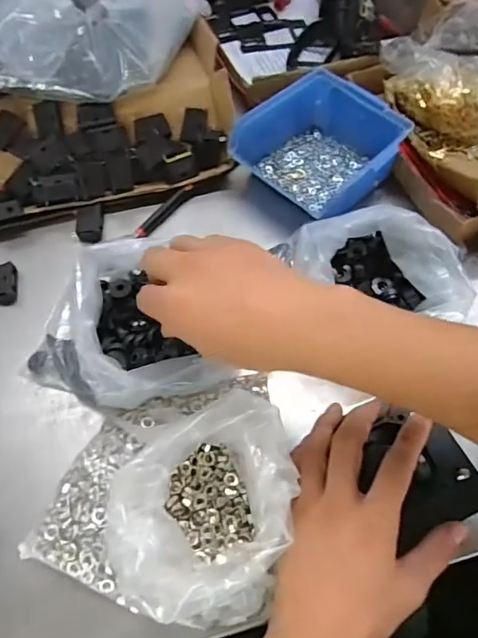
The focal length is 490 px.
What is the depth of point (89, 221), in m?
0.47
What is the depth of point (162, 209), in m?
0.48
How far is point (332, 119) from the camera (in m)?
0.46
